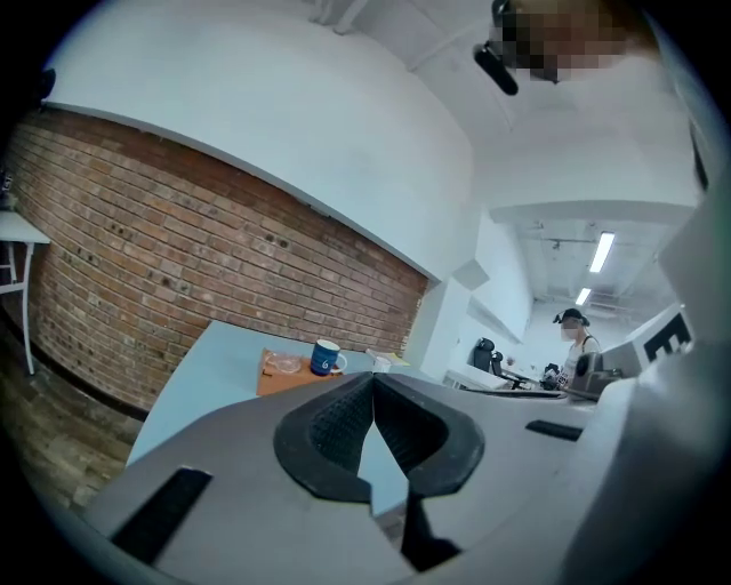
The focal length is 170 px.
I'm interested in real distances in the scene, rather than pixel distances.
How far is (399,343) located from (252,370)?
3.314 ft

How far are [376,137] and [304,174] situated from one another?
1.648 feet

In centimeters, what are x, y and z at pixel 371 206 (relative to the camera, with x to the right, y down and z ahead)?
(1.3, -43.1, 82.2)

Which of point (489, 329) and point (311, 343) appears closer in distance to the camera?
point (311, 343)

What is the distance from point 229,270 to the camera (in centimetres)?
62.6

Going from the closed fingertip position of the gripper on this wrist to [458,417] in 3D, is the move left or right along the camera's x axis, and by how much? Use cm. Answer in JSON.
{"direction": "right", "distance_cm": 2.5}

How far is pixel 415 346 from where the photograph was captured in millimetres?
1228

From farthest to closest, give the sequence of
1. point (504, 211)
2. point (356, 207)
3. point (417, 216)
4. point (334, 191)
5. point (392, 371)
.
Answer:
point (504, 211), point (417, 216), point (392, 371), point (356, 207), point (334, 191)

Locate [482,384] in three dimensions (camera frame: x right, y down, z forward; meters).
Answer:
(0.922, 0.762, 1.157)

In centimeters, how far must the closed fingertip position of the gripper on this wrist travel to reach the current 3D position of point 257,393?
41.7

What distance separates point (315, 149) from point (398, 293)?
3.144 ft

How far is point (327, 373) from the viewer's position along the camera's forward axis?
17.92 inches

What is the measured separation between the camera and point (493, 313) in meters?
1.939

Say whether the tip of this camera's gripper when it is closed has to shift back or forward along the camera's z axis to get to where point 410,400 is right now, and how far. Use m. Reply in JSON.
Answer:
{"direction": "back", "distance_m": 0.039}

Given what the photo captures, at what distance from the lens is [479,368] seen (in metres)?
2.039

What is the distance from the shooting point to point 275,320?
765 mm

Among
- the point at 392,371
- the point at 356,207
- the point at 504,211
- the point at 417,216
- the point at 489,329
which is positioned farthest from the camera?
the point at 489,329

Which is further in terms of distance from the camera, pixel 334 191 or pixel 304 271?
pixel 304 271

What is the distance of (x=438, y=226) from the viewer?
112.0 cm

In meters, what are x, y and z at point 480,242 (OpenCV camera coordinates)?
(0.807, -0.353, 1.106)

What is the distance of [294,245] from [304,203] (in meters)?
0.213

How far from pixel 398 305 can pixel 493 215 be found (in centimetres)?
114.0

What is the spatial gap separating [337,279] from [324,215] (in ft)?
1.128

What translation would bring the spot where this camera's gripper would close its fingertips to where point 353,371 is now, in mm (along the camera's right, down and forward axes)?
(-78, 306, 612)

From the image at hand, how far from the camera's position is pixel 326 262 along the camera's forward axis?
87.2 centimetres

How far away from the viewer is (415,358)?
1192 mm

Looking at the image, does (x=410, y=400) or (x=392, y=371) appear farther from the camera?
(x=392, y=371)
